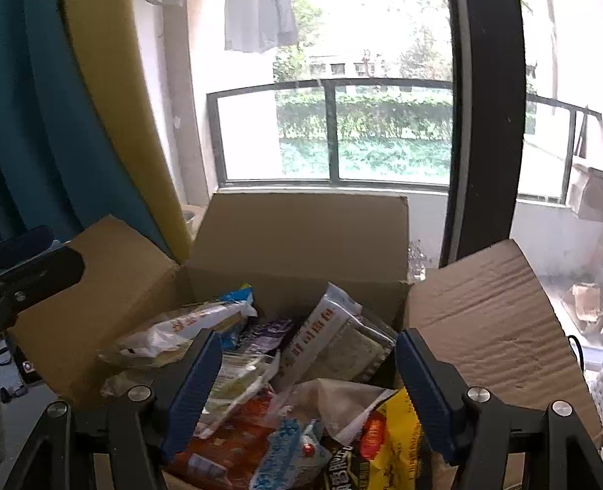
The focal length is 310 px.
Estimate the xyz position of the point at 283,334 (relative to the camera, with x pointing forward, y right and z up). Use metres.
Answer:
(0.311, -0.018, -0.092)

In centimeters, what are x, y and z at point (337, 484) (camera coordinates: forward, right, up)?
(16.0, 2.3, -15.9)

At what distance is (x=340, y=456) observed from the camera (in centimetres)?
17.6

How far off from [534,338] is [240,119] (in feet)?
6.264

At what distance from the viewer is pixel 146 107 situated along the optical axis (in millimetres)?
300

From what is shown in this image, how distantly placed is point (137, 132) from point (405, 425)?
38.1 centimetres

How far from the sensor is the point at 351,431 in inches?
7.46

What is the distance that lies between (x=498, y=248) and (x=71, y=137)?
47.8cm

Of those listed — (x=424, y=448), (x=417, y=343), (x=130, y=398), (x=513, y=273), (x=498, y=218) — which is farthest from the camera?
(x=498, y=218)

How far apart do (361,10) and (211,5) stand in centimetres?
88.3

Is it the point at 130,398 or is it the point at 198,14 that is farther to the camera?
the point at 198,14

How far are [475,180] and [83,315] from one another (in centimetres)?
42.2

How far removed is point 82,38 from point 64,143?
14.0cm

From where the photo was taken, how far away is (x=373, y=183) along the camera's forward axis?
5.747 feet

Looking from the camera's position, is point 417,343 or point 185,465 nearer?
point 417,343

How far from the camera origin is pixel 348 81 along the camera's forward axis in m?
1.515

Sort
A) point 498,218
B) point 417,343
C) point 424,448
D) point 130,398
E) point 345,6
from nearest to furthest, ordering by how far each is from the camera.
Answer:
point 130,398 < point 417,343 < point 424,448 < point 498,218 < point 345,6

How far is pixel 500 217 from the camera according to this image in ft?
0.952

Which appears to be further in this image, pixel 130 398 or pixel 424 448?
pixel 424 448

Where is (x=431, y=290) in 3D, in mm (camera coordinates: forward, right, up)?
(261, 117, -41)

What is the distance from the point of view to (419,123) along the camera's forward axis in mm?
1532

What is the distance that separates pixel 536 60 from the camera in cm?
128.3

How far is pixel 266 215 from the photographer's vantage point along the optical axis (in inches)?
15.02
